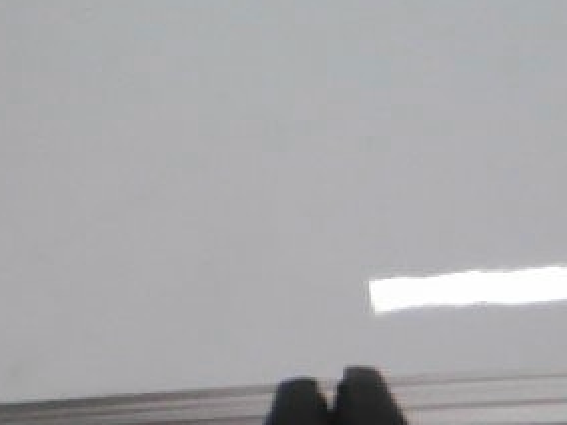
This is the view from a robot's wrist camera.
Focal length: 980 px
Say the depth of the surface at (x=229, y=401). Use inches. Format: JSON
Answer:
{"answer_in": 12.9}
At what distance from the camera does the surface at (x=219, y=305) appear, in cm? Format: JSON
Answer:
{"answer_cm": 33.4}
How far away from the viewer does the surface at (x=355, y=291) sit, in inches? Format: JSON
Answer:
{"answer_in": 12.8}
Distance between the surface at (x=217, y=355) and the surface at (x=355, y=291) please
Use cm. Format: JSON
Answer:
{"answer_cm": 5.1}
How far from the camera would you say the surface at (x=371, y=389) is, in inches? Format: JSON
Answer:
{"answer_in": 4.3}
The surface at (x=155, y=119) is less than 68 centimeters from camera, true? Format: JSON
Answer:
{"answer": true}
